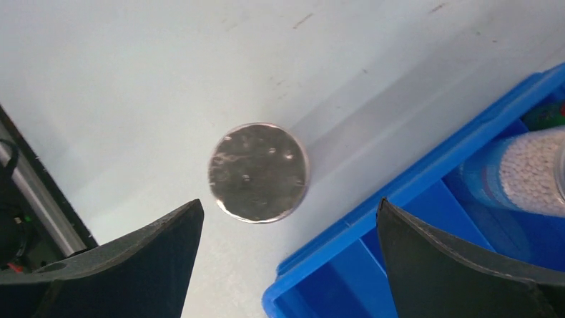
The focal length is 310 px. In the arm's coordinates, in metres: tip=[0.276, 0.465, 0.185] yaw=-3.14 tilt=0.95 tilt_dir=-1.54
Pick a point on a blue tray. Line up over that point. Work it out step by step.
Blue tray: at (327, 302)
Spot straight below the gripper: (289, 204)
Gap right in the picture ≈ 0.032 m
Gap up in the picture ≈ -0.105 m
Picture right, in the arm's axes = (cos(yaw), sin(yaw)) = (cos(-3.14), sin(-3.14)) = (-1.000, -0.002)
Picture up, in the arm's axes = (-sin(yaw), cos(yaw)) = (0.002, -1.000)
Move = gap right × picture right + gap up × picture up = 0.032 × (-1.000, -0.002) + (-0.105) × (0.002, -1.000) = (-0.032, 0.105) m
Goal = tip + move = (0.276, 0.465) + (-0.032, 0.105) = (0.244, 0.570) m
Distance to move = √((-0.032)² + 0.105²) = 0.110 m
Lined up before moving (within 0.02 m)? 0.110 ≥ 0.02, so no
